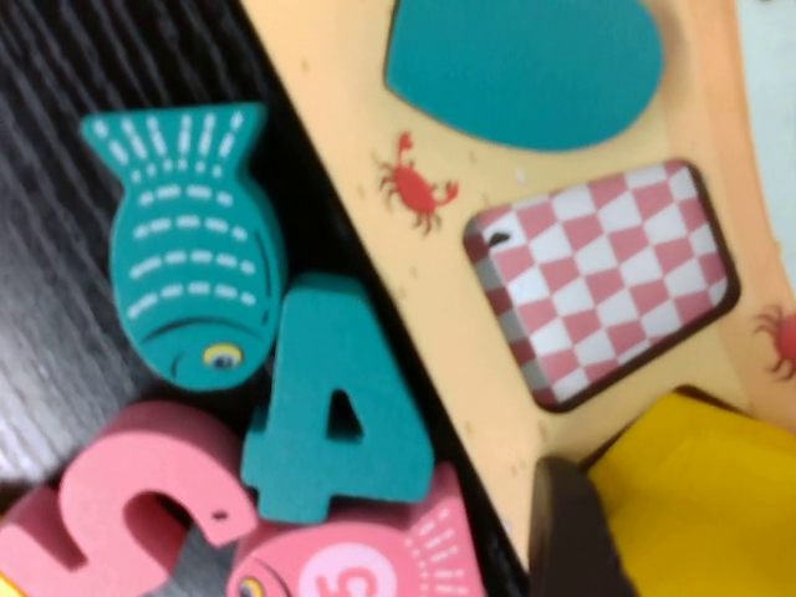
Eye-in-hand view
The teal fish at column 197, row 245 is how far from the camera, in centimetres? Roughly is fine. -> It's roughly 10 cm from the lens.
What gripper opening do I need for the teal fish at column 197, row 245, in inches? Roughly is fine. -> About 1 in across.
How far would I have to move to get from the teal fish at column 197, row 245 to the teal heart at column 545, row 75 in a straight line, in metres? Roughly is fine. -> 0.05 m
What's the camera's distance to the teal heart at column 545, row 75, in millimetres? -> Maybe 95 mm.
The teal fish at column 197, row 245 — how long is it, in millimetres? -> It comes to about 38 mm.
